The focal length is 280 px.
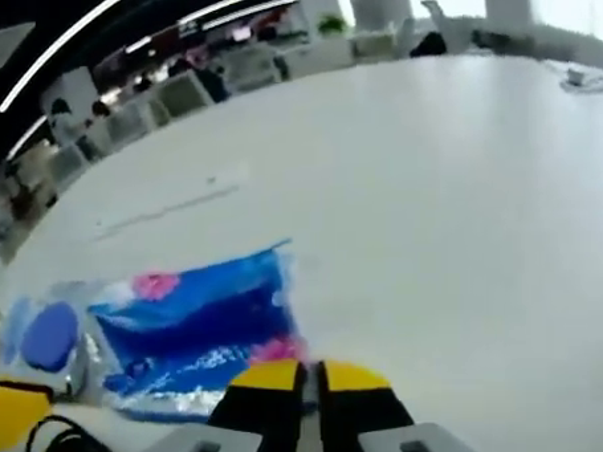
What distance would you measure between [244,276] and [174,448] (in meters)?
0.107

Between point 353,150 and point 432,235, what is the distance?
0.479 ft

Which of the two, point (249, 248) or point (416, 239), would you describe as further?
point (249, 248)

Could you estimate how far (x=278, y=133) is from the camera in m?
0.378

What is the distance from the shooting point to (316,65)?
8.544ft

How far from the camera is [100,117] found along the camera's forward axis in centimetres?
214.5

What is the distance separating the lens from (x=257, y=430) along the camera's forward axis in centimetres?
5.9

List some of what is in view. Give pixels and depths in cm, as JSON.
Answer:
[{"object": "blue packet", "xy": [207, 324], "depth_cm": 13.4}]

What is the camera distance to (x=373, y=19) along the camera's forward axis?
377.5cm

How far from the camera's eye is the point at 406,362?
110mm

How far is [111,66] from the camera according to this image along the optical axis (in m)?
2.342

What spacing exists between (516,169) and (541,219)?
0.226 ft

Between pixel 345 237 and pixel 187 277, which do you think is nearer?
pixel 187 277

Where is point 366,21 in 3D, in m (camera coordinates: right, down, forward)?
(1.120, -3.616, 3.899)

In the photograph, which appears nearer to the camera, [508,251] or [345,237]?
[508,251]

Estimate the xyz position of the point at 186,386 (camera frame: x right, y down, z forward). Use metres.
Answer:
(-0.059, 0.081, 0.118)

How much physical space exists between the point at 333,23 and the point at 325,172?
11.085ft

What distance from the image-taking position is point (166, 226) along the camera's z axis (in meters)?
0.266
